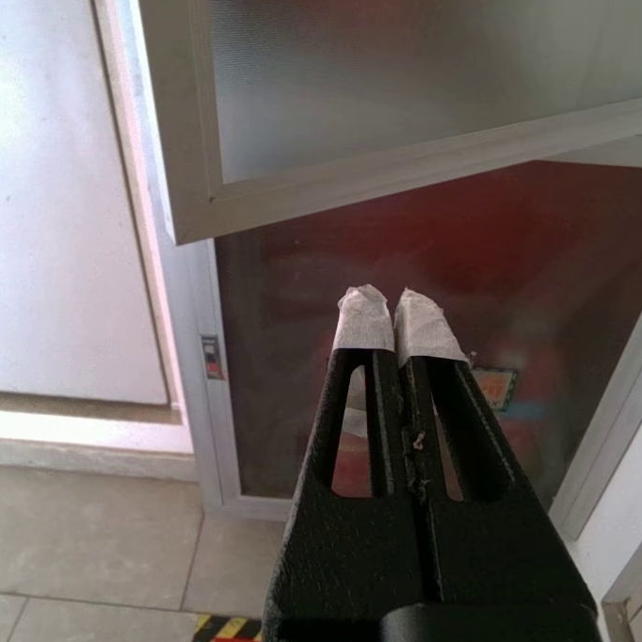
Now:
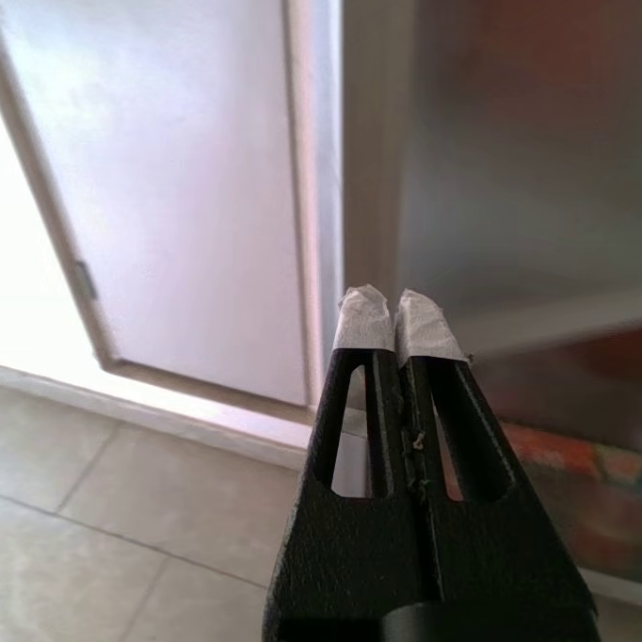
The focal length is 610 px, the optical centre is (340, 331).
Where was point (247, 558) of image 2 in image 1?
[121, 582]
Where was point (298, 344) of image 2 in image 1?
[149, 333]
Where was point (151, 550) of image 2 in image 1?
[4, 595]
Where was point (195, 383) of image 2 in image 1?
[37, 400]
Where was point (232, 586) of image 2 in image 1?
[107, 615]
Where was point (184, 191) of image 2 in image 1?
out of view
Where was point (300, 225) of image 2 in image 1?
[132, 194]
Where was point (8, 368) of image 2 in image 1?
out of view
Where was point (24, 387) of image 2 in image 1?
out of view
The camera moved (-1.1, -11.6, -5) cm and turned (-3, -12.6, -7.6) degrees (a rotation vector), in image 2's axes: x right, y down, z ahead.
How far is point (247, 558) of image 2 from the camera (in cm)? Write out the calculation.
In image 1: (121, 582)
Lens distortion: small
Corrected for the turn = (121, 582) rotated by (3, 12.6, 7.6) degrees = (239, 512)
Disparity in y = 512 - 558 = -46 px
Pixels from centre = 512 - 331 = 181 px
Depth = (focal length × move down - pixels from centre × move ahead) / disparity = (610 × (-11.6) - 181 × (-5)) / (-46) = (-7076 - (-905)) / (-46) = -6171 / (-46) = 134.2 cm
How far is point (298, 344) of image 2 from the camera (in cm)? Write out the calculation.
In image 1: (149, 333)
Lens distortion: small
Corrected for the turn = (149, 333) rotated by (3, 12.6, 7.6) degrees = (292, 286)
Disparity in y = 286 - 344 = -58 px
Pixels from centre = 286 - 331 = -45 px
Depth = (focal length × move down - pixels from centre × move ahead) / disparity = (610 × (-11.6) - (-45) × (-5)) / (-58) = (-7076 - 225) / (-58) = -7301 / (-58) = 125.9 cm
